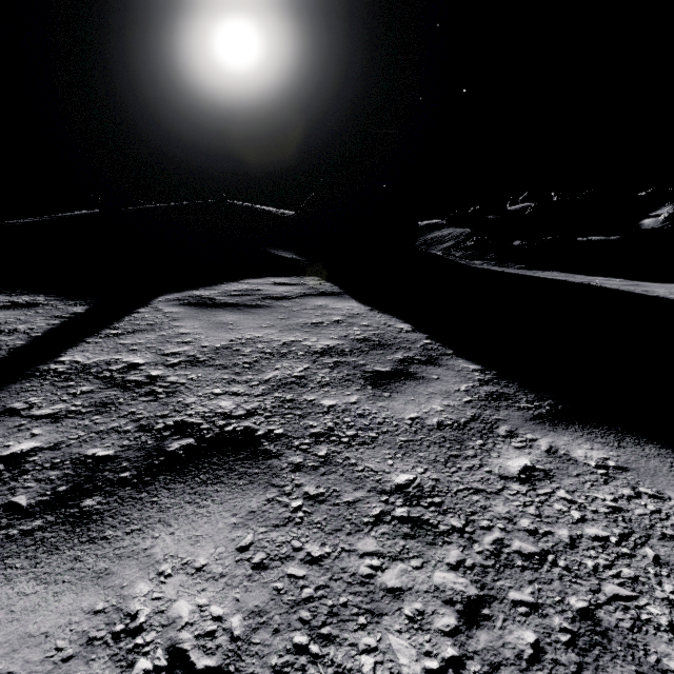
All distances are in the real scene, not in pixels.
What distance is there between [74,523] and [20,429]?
34.4 inches

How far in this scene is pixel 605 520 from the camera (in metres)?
1.28

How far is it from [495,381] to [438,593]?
1.73m

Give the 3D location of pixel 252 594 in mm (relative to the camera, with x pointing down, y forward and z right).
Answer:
(767, 1004, -253)

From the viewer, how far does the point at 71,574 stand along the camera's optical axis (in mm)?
1041

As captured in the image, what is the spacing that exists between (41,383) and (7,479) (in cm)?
101

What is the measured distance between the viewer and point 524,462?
160cm

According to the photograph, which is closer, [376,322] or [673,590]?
[673,590]

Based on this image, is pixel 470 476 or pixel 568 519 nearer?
pixel 568 519

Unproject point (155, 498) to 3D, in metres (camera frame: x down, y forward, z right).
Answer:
(0.64, 1.33, -0.72)

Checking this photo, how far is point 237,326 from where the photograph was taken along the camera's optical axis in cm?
350

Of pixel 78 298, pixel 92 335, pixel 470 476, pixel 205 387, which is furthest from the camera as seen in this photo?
pixel 78 298

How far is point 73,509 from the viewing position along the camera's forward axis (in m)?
1.27

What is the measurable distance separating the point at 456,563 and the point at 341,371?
1562mm

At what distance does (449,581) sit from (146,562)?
0.96 m

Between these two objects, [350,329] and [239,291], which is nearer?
[350,329]

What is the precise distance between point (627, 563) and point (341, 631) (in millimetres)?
967

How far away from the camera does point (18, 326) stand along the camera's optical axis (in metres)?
3.27

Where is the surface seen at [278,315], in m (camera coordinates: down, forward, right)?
(-0.26, 4.00, -0.69)

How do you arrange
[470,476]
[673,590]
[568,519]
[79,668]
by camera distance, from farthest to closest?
[470,476]
[568,519]
[673,590]
[79,668]

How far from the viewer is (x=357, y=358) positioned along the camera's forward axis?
2.80m

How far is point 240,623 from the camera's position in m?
0.93

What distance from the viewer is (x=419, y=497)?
1.38m
